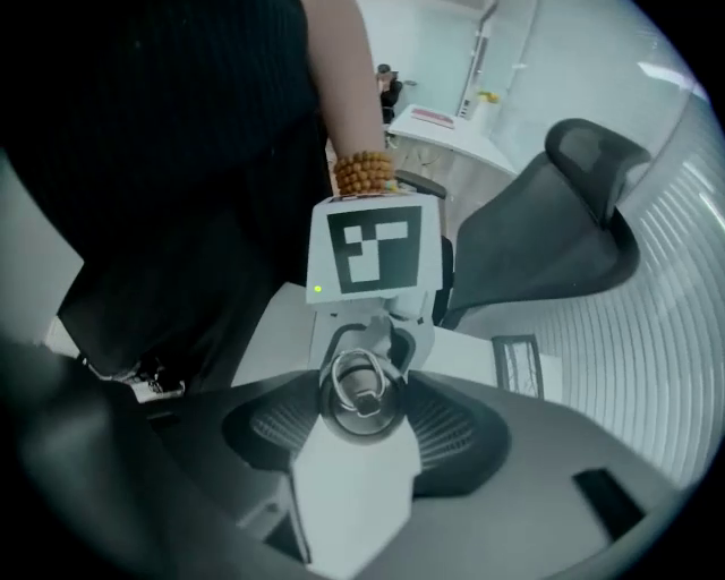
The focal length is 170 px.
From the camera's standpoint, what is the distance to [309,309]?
24.8 centimetres

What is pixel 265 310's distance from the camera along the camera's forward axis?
0.24 meters

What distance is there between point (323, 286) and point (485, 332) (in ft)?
2.12

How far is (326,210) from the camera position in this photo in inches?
3.11

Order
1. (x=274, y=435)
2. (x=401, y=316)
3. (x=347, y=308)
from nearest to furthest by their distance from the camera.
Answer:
(x=274, y=435) → (x=401, y=316) → (x=347, y=308)

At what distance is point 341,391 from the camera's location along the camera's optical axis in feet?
0.32

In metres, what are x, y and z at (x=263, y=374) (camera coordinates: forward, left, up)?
(0.204, 0.139, -0.122)

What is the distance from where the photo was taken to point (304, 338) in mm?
229

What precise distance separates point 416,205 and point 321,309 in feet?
0.37

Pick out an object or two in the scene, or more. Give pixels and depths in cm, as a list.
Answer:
- lid [360, 397]: 8.3 cm

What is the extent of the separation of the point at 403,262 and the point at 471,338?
9.07 inches

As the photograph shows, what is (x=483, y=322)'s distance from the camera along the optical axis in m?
0.56

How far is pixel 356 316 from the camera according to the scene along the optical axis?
150mm

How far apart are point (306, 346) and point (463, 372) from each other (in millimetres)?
234

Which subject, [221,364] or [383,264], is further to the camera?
[221,364]

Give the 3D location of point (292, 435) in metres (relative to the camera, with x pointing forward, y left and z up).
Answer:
(0.068, 0.036, -0.077)

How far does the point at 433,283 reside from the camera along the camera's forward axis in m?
0.10

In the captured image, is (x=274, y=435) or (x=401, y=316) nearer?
(x=274, y=435)
